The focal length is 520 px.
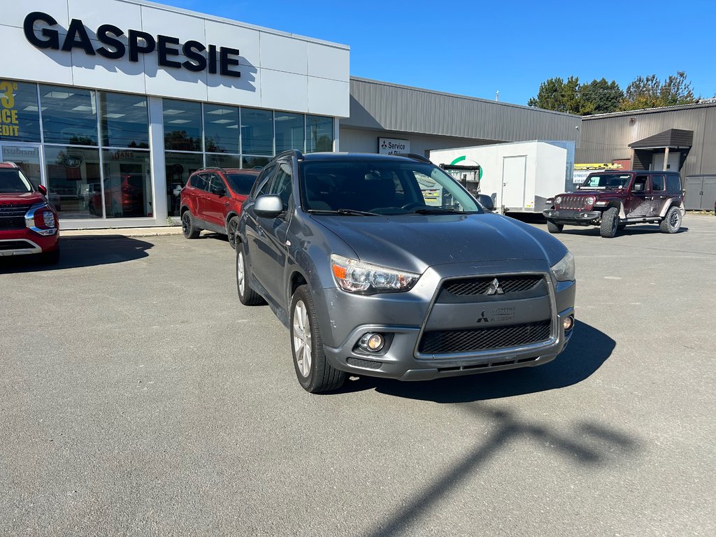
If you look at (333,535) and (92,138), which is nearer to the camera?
(333,535)

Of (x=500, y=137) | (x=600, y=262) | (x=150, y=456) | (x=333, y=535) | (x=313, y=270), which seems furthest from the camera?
(x=500, y=137)

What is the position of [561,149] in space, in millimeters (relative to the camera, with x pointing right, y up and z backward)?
(7414, 4352, -19047)

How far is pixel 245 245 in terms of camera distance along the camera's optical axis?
595cm

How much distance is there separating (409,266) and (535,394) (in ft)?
4.96

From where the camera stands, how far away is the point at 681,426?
3355mm

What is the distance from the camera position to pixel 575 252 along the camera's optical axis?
1189 centimetres

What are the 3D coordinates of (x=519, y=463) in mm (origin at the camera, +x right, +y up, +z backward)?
(908, -1096, -2926)

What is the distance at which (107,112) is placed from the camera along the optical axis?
1580 cm

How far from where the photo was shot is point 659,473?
2.82m

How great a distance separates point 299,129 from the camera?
1962 cm

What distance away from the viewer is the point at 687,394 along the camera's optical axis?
3861 millimetres

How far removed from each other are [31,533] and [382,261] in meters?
2.21

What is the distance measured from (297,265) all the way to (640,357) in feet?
10.5

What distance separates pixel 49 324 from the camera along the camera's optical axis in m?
5.59

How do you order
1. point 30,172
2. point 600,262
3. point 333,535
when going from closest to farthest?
point 333,535 → point 600,262 → point 30,172

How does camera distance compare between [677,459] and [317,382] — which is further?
[317,382]

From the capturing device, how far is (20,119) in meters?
14.7

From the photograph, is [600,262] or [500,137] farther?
[500,137]

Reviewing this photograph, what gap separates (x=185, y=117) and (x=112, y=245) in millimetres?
6514

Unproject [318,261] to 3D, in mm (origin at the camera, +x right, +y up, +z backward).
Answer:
(-266, 45, -3512)

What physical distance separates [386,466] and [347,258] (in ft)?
4.10

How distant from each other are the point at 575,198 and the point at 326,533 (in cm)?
1509
